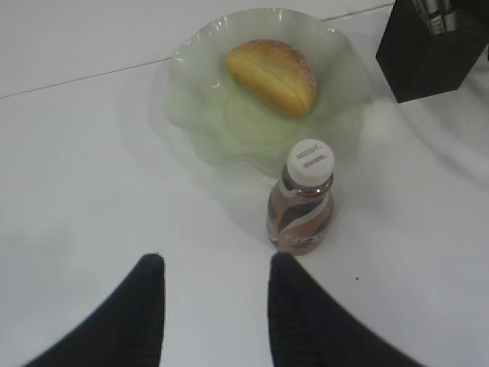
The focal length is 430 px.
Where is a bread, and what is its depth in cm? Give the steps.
Location: (271, 74)
Edge pixels: (237, 46), (316, 102)
Size in the image = √((316 - 237)² + (102 - 46)²) = 97 px
Real size ≈ 11.1 cm
Distance from the camera = focal length × real size / size in the image = 430 × 11.1 / 97 = 49.2 cm
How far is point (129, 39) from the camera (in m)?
0.59
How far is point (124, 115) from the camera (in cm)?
53.4
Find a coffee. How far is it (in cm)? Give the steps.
Location: (302, 198)
Edge pixels: (269, 197), (332, 197)
Size in the image = 332 - 269 = 63 px
Real size ≈ 5.2 cm
Distance from the camera = focal length × real size / size in the image = 430 × 5.2 / 63 = 35.5 cm
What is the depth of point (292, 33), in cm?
52.0
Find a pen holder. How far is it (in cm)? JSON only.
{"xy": [427, 54], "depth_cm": 42.9}
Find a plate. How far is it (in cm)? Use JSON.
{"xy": [189, 105], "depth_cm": 49.3}
